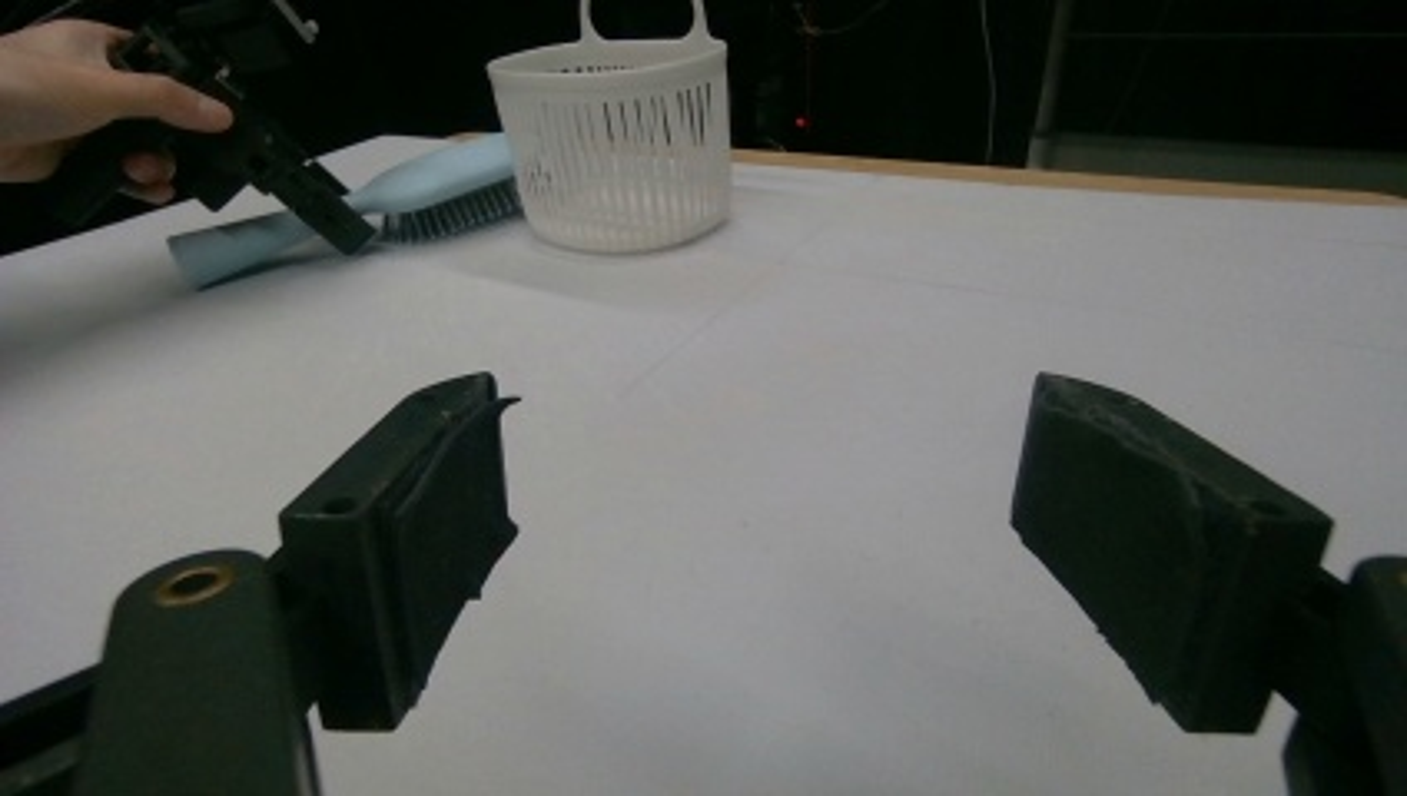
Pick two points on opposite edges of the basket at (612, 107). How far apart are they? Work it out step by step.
Actual span ≈ 11.6 cm
Edge pixels: (506, 126), (728, 126)
Span in pixels = 728 - 506 = 222 px
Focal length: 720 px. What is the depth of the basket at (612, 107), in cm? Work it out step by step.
Depth = focal length · actual span / span in pixels = 720 · 11.6 / 222 = 37.6 cm
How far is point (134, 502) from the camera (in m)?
0.250
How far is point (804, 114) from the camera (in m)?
1.894
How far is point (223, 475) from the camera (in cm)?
25.8
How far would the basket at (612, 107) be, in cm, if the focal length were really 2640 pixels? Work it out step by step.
Depth = focal length · actual span / span in pixels = 2640 · 11.6 / 222 = 137.9 cm
